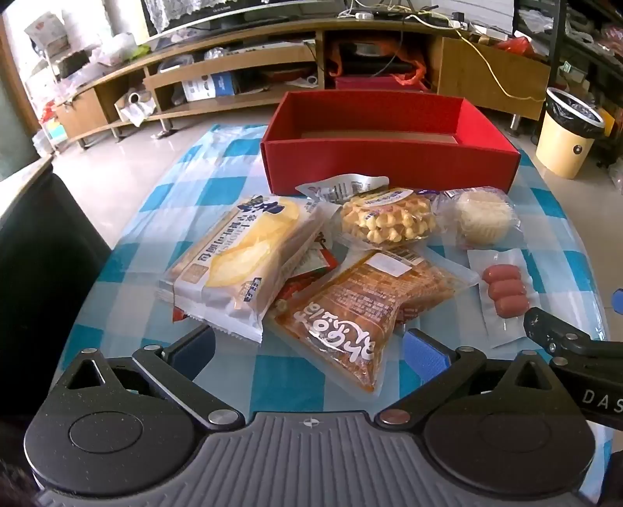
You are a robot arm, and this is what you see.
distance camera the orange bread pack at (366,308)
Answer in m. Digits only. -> 0.173
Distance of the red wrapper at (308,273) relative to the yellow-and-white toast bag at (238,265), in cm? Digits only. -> 5.4
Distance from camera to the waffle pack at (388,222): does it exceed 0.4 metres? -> Nope.
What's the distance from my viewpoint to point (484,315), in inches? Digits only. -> 8.5
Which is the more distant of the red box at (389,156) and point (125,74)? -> point (125,74)
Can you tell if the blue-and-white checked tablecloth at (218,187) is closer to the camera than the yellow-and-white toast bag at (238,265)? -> Nope.
